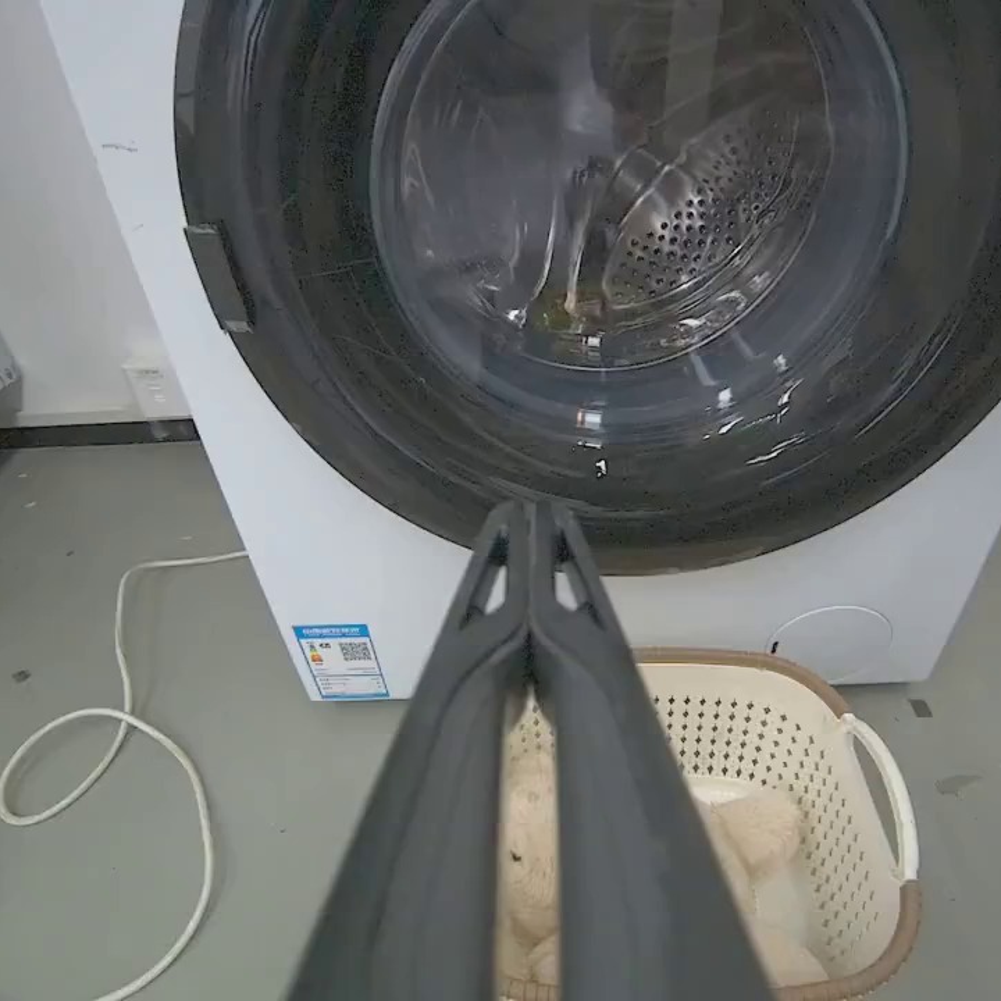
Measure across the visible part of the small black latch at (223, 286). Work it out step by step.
Physical span ≈ 6.2 cm
Edges: (198, 224), (242, 332)
Span in pixels = √((242 − 198)² + (332 − 224)²) = 117 px
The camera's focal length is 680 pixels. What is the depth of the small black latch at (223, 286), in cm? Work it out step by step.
Distance = focal length × physical span / span in pixels = 680 × 6.2 / 117 = 36.0 cm
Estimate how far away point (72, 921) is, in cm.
54.7
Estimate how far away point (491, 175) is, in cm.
41.5
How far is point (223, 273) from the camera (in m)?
0.368
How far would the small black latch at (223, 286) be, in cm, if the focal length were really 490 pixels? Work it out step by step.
Distance = focal length × physical span / span in pixels = 490 × 6.2 / 117 = 26.0 cm
